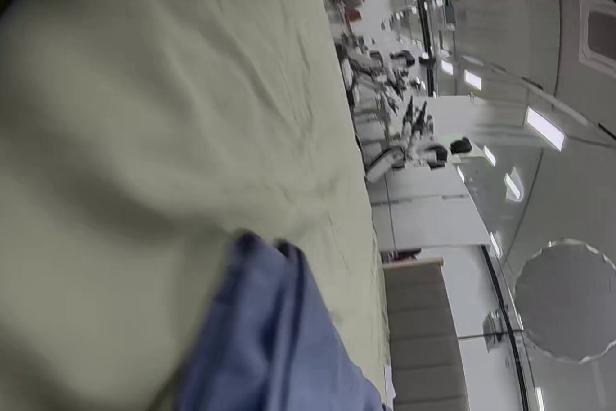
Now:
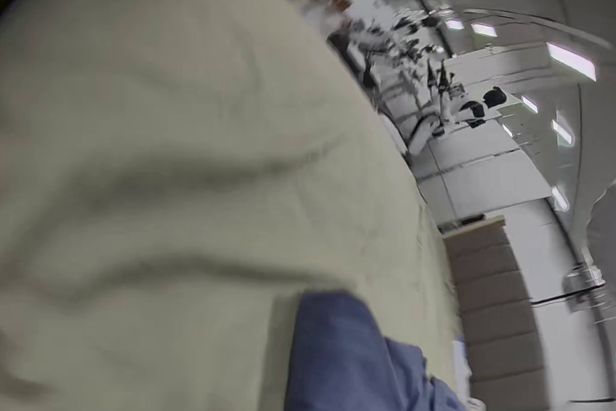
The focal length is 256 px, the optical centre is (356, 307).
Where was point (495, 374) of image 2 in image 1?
[416, 399]
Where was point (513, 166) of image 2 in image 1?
[459, 211]
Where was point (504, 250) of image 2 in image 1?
[437, 288]
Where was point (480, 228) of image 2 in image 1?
[419, 266]
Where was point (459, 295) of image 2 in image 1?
[389, 323]
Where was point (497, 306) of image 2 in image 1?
[423, 337]
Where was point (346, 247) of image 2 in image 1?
[323, 275]
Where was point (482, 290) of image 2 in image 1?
[411, 320]
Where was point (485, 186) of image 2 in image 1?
[429, 224]
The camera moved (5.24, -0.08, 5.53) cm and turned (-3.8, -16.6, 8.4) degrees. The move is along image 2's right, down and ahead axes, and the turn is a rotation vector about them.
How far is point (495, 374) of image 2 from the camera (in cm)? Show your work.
In image 1: (416, 399)
Lens distortion: too large to triangulate
Estimated depth ~ 92.3 cm
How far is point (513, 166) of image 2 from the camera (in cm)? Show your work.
In image 1: (459, 211)
Lens distortion: too large to triangulate
Estimated depth ~ 254.8 cm
